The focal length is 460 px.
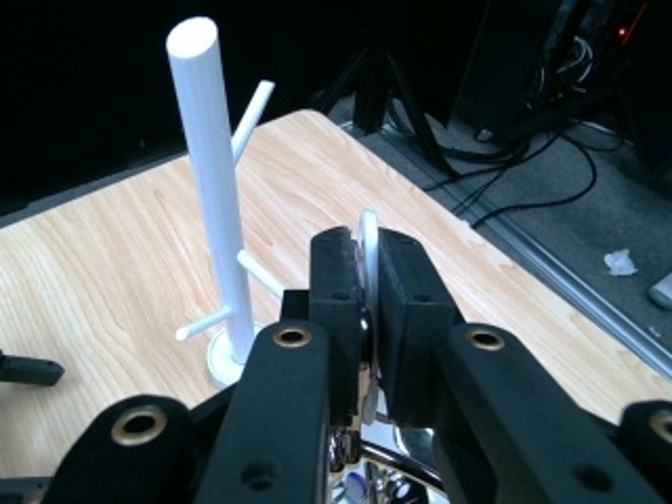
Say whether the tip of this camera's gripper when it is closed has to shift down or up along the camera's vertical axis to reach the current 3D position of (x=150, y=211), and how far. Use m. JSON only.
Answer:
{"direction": "up", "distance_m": 0.049}

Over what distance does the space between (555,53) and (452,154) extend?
471 mm

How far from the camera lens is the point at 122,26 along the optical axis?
44.11 inches

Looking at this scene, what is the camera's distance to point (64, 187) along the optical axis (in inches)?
51.81

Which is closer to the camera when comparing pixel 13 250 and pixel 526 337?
pixel 526 337

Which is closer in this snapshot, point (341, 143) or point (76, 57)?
point (341, 143)

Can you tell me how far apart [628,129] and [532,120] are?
1.378 ft

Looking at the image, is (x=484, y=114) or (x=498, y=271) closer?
(x=498, y=271)

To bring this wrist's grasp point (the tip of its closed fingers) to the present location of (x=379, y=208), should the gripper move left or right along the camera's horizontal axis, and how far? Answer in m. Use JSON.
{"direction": "right", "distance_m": 0.039}

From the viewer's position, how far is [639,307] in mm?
1225

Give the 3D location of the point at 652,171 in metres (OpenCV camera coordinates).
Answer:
(0.941, -0.241, 1.374)

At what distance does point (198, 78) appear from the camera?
6.73 inches

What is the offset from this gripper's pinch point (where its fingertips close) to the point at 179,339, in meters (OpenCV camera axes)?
(-0.093, 0.042, 0.139)

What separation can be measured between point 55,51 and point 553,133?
160.9cm

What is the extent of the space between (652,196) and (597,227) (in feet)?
0.919

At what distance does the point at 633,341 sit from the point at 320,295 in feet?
4.328

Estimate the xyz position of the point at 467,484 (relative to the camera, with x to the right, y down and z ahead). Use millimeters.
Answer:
(19, 34, 66)

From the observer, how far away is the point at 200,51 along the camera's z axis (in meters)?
0.165

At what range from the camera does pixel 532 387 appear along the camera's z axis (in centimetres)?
6.2

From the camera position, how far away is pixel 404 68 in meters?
1.473

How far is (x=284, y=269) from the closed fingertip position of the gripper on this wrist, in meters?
0.317

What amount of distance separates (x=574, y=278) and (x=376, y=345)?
134.8 cm

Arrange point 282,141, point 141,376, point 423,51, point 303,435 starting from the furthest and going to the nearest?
point 423,51 → point 282,141 → point 141,376 → point 303,435

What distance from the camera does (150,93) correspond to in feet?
4.196

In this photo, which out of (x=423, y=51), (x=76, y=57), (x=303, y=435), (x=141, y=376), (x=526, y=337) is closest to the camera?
(x=303, y=435)

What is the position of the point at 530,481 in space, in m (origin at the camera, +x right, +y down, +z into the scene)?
(0.021, 0.025, 0.049)

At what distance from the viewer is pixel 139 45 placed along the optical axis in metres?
1.174
